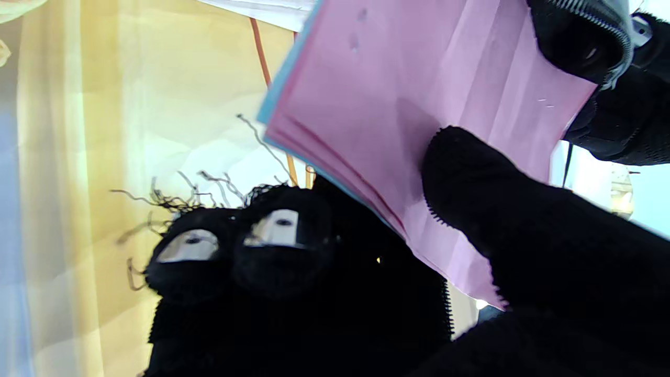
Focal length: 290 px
Depth to the point at (126,88), please.
=> about 37.7 cm
Which one is more distant from the lens: the point at (662,184) or the point at (6,147)?
=> the point at (662,184)
I'd like the distance from the camera to the point at (140,97).
=> about 38.7 cm
depth check: the point at (105,187) vs the point at (288,32), which is farther
=> the point at (288,32)
Compute the depth of the point at (89,81) in camera coordinates.
=> about 35.4 cm
